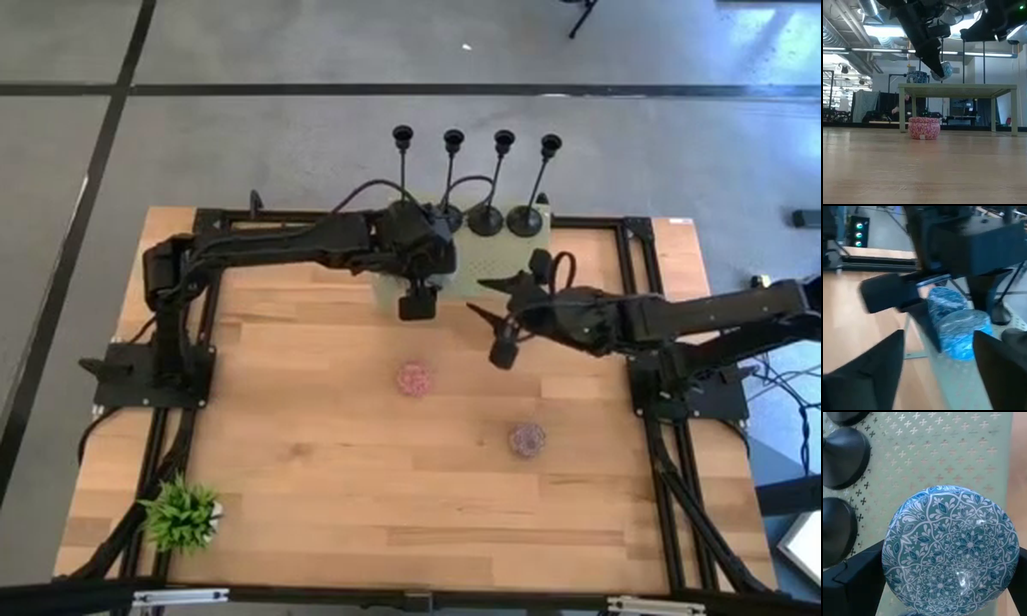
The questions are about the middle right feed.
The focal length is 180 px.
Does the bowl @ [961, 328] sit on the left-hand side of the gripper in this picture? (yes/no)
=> no
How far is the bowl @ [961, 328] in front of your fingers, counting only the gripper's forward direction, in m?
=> roughly 0.090m
